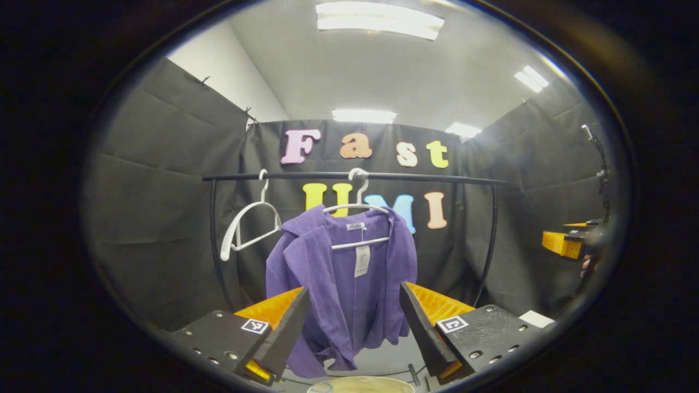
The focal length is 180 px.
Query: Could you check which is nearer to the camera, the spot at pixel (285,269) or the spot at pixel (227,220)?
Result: spot at pixel (285,269)
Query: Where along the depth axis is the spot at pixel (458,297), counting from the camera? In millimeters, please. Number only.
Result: 985
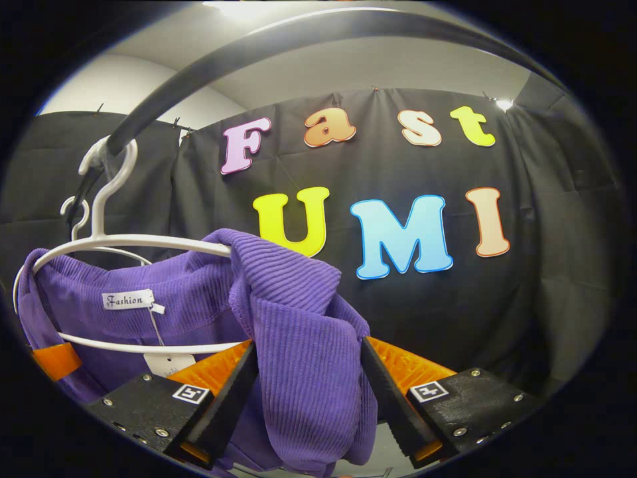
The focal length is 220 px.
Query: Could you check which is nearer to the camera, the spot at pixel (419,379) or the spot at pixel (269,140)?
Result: spot at pixel (419,379)
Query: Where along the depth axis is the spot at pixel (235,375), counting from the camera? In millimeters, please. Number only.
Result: 83
